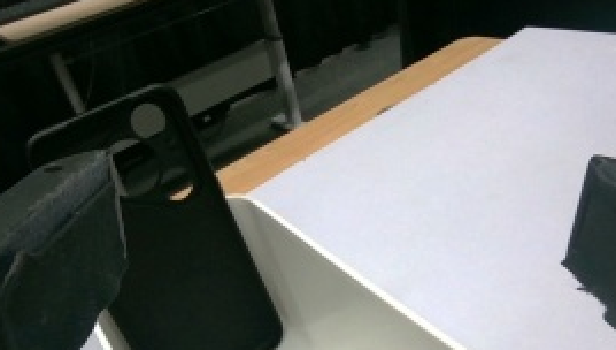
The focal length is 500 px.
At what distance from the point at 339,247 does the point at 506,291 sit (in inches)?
4.80

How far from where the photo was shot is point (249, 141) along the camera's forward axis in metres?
2.06

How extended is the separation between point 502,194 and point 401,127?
15.5 centimetres

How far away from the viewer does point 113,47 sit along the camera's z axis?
1.79 meters

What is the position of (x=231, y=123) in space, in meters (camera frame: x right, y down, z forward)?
(-0.345, -0.231, 2.258)

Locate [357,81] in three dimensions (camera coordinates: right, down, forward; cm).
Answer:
(23.3, -43.7, 237.1)

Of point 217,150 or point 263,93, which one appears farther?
point 263,93

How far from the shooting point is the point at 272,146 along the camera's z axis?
58.0cm

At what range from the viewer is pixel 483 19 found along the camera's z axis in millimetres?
1449

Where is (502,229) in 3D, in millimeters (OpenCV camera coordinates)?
(138, 38, 352)

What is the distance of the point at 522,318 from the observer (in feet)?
0.93

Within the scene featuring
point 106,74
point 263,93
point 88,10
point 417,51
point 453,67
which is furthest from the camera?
point 263,93

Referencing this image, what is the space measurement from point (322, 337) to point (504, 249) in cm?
14.9

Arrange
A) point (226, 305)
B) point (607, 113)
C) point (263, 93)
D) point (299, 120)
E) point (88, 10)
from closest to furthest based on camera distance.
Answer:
point (226, 305), point (607, 113), point (88, 10), point (299, 120), point (263, 93)

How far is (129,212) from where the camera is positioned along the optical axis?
0.24 m

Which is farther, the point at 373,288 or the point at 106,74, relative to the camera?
the point at 106,74

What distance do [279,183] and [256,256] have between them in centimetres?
18.4

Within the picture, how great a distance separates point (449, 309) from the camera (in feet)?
0.98

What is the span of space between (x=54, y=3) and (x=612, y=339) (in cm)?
141.7

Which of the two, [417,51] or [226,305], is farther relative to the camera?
[417,51]

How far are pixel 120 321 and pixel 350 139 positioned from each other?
32.1 cm

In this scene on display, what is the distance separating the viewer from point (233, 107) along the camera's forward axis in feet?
7.87

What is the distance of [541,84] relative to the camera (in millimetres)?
533
